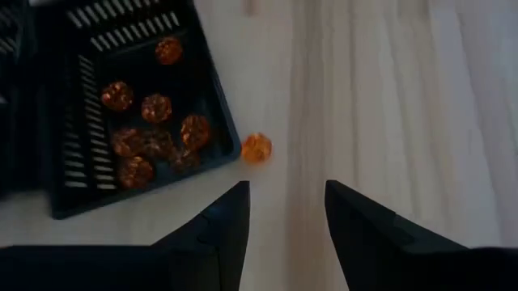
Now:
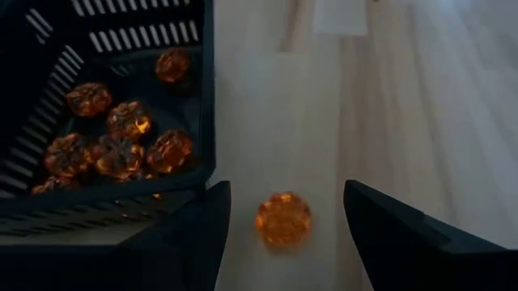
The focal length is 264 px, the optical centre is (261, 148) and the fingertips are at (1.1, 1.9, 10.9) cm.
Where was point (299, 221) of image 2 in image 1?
[264, 150]
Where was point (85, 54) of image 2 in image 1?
[91, 56]
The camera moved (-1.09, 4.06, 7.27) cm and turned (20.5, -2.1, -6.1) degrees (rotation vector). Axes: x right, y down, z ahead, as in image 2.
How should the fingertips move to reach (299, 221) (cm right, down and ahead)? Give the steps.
In image 1: (264, 150)
Lens distortion: small
With the camera's turn undone = (264, 150) rotated by (-20.5, 2.1, 6.1) degrees = (269, 250)
Parallax in x = 269 - 299 = -30 px
Pixels from centre = 269 - 261 = 8 px
Depth = (focal length * move right - pixels from centre * move ahead) / parallax = (264 * (-1.09) - 8 * 7.27) / (-30) = (-287.76 - 58.16) / (-30) = -345.92 / (-30) = 11.5 cm
Right of the camera = (x - centre x) * depth / focal length = (299 - 261) * 11.5 / 264 = 1.7 cm
Down from the camera = (y - centre y) * depth / focal length = (221 - 148) * 11.5 / 264 = 3.2 cm
Offset = (right, down, depth) - fingertips = (1.7, 3.2, 11.5) - (1.1, 1.9, 10.9) = (0.6, 1.3, 0.6) cm
Would closing now pinch that exact spot? maybe
